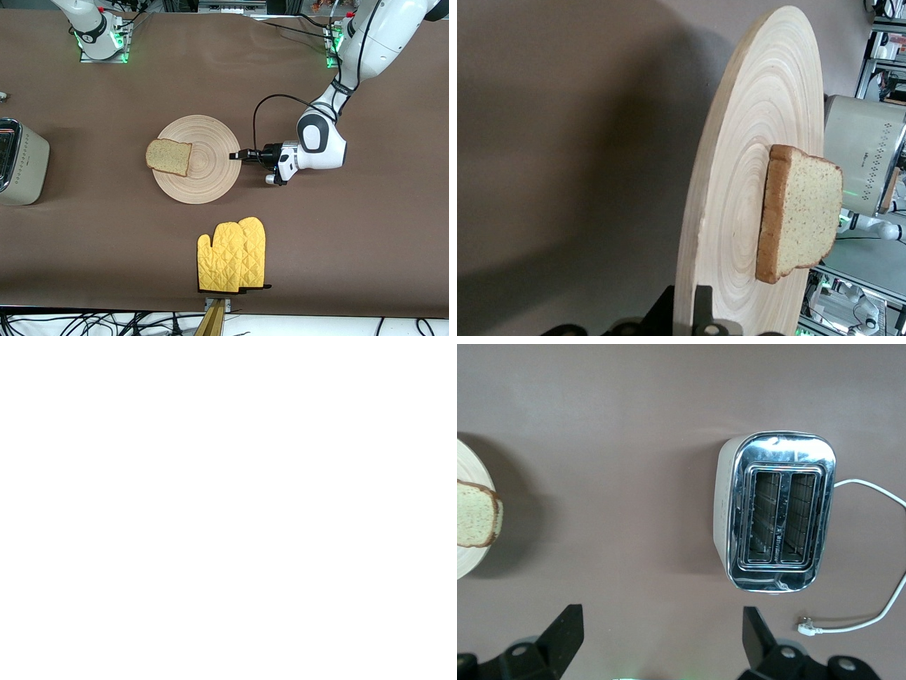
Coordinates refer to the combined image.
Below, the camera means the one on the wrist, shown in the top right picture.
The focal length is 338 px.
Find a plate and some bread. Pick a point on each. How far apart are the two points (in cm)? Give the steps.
Plate: at (730, 193), depth ~ 20.6 cm
Bread: at (798, 213), depth ~ 28.6 cm
Offset in the image plane ~ 6.7 cm
Depth offset = 28.6 - 20.6 = 8.0 cm
Distance = sqrt(offset in the image plane**2 + depth offset**2) = sqrt(6.7**2 + 8.0**2) = 10.4 cm
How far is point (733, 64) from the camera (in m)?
0.150
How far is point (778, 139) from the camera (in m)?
0.267
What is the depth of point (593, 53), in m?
0.174
